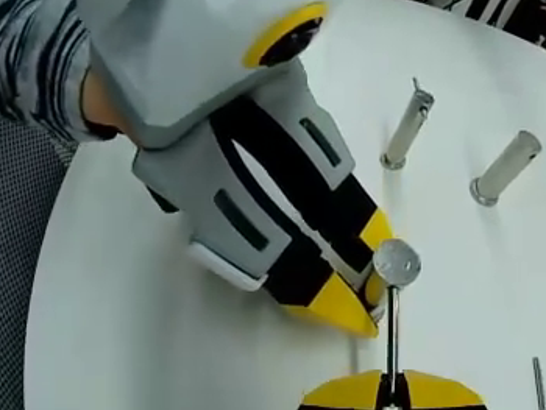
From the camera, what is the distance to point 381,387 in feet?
0.292

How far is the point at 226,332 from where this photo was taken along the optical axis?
0.545 feet

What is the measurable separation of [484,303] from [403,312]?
5.8 centimetres

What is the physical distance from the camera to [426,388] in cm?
8.4

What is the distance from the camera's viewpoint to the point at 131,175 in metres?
0.221

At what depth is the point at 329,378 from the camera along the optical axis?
0.497 feet

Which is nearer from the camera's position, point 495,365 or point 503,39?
point 495,365

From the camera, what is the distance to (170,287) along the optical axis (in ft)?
0.588

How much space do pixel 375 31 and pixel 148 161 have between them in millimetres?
339

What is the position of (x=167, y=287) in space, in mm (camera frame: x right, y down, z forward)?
(-63, 45, 179)

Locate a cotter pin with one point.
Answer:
(393, 321)

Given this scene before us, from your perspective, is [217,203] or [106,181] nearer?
[217,203]

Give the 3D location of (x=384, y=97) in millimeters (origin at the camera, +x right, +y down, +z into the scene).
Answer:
(94, -97, 271)

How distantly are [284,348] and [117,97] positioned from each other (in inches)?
5.45

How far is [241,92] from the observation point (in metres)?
0.121

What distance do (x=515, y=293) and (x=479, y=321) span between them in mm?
40

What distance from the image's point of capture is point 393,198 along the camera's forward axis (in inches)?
8.34

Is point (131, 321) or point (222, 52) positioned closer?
point (222, 52)
